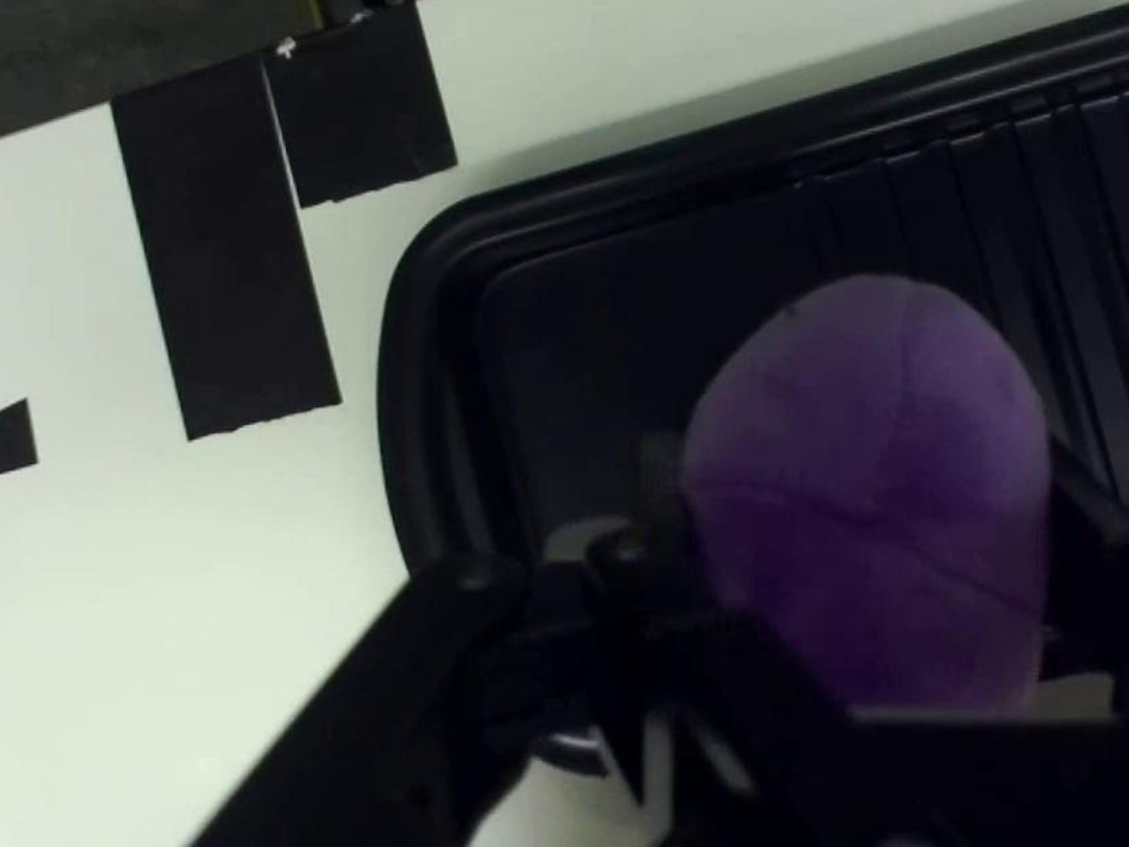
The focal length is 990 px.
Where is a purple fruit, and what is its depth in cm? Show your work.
Location: (865, 456)
Opposite edges: (681, 485), (1048, 495)
Size in the image = sqrt((1048 - 681)**2 + (495 - 485)**2) = 367 px
Actual size ~ 5.4 cm
Distance from the camera = focal length * actual size / size in the image = 990 * 5.4 / 367 = 14.6 cm
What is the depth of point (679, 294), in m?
0.28
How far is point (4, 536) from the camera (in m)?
0.31
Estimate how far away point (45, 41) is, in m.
1.19
